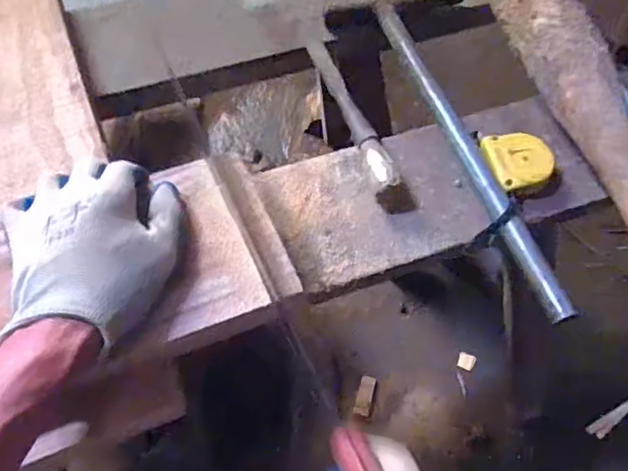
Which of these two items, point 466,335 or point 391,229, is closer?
point 391,229

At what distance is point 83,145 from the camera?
49.0 cm

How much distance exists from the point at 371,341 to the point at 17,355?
0.675m

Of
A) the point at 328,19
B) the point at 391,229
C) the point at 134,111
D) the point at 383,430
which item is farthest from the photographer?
the point at 383,430

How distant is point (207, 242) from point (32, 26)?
34.5 cm

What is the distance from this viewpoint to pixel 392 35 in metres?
0.593

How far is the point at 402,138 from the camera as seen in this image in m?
0.534

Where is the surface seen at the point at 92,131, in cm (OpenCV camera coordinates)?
(-19.8, -9.3, 50.3)

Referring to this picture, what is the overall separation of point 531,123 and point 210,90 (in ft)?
1.085

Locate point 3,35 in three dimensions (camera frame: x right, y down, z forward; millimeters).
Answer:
(-312, -201, 567)

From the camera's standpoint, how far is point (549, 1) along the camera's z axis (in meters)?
0.528

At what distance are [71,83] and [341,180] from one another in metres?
0.272

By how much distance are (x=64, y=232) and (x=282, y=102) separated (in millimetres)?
313

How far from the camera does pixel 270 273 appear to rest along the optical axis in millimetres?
387

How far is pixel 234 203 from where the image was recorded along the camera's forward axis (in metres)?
0.418

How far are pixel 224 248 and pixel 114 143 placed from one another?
0.241 meters

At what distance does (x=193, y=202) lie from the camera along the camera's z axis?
42.0 centimetres

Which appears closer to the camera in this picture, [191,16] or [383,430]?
[191,16]

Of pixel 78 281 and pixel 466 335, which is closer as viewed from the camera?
pixel 78 281

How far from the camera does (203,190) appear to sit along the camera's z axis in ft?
1.400

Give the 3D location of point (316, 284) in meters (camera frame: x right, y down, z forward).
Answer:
(0.002, 0.040, 0.456)

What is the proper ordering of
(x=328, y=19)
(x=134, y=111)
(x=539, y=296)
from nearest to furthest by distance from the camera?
1. (x=539, y=296)
2. (x=134, y=111)
3. (x=328, y=19)

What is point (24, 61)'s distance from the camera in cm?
54.6
